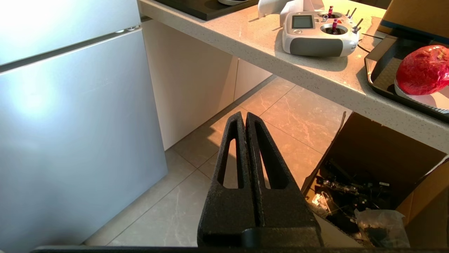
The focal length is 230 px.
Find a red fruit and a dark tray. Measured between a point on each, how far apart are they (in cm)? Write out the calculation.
Red fruit: at (423, 70), depth ≈ 36.4 cm
Dark tray: at (391, 50), depth ≈ 49.3 cm
Gap across the image ≈ 9.0 cm
Depth gap = 49.3 - 36.4 = 12.9 cm
Total distance = √(gap across the image² + depth gap²) = √(9.0² + 12.9²) = 15.7 cm
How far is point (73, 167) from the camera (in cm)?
72.7
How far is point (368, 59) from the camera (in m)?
0.45
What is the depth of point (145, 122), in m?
0.88
